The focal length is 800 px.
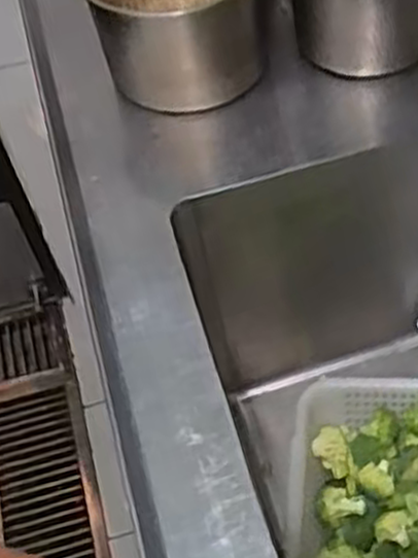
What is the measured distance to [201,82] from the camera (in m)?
0.87

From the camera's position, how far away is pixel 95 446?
5.432 feet

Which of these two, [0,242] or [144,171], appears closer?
[144,171]

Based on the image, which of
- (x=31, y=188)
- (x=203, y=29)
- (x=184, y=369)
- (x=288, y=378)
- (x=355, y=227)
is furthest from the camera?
(x=31, y=188)

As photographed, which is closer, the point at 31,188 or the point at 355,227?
the point at 355,227

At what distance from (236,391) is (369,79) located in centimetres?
42.9

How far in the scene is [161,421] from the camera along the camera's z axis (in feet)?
2.15

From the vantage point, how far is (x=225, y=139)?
2.821 ft

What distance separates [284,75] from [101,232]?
27.6cm

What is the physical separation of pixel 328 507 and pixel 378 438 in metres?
0.12

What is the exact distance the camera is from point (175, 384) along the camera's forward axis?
2.210ft

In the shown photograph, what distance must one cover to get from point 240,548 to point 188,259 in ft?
1.24

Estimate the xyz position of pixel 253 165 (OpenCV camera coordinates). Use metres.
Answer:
(0.047, -0.113, 0.832)

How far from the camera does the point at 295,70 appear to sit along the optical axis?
0.91 metres

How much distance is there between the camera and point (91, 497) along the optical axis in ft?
5.20

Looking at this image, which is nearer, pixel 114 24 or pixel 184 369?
pixel 184 369

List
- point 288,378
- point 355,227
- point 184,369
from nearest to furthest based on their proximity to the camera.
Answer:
1. point 184,369
2. point 355,227
3. point 288,378

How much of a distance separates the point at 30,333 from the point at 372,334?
103.0 centimetres

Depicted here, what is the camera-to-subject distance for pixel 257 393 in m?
1.07

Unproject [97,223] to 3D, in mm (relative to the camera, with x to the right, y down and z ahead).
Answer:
(-108, -52, 824)

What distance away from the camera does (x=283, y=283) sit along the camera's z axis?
95.8 centimetres

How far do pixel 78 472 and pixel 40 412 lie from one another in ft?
0.54

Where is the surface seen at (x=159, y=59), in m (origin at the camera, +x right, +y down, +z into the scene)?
(-0.047, -0.215, 0.840)
